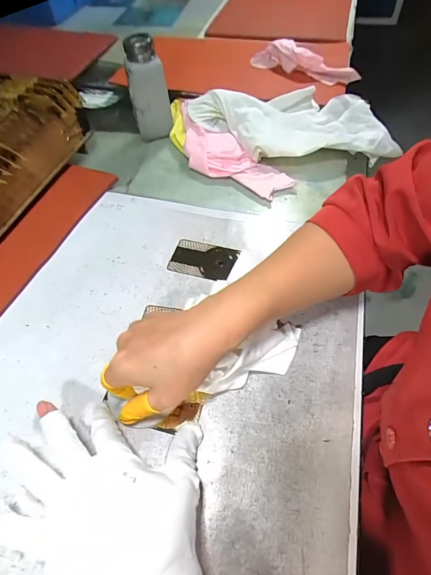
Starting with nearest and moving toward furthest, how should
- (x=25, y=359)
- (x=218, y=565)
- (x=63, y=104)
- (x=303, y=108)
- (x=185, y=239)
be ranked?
(x=218, y=565) → (x=25, y=359) → (x=185, y=239) → (x=63, y=104) → (x=303, y=108)

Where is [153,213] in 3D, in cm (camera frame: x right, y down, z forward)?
(-8.0, -9.5, 42.6)

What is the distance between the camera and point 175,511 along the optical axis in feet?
0.668

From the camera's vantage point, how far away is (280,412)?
27.8 cm

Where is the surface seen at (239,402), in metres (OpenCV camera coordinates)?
(0.021, 0.099, 0.284)

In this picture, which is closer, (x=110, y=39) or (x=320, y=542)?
(x=320, y=542)

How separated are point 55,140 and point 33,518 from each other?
1.398 feet

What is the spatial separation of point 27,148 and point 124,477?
1.295ft

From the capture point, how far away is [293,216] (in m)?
0.420

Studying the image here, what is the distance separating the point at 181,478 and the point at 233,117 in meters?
0.477

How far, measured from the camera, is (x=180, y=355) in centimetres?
23.7

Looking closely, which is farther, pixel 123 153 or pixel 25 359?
pixel 123 153

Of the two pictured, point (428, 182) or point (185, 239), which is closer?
point (428, 182)

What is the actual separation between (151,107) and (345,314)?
39.5cm

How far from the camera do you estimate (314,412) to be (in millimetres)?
277

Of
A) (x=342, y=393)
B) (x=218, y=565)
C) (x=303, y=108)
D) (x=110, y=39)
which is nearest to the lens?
(x=218, y=565)

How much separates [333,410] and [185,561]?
0.514 feet

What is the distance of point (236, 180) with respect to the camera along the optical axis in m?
0.459

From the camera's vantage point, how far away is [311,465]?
0.255 m

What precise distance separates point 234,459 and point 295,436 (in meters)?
0.053

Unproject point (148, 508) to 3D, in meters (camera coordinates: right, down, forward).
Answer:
(-0.040, 0.133, 0.198)

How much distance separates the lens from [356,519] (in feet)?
0.775

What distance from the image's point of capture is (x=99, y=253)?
1.270ft
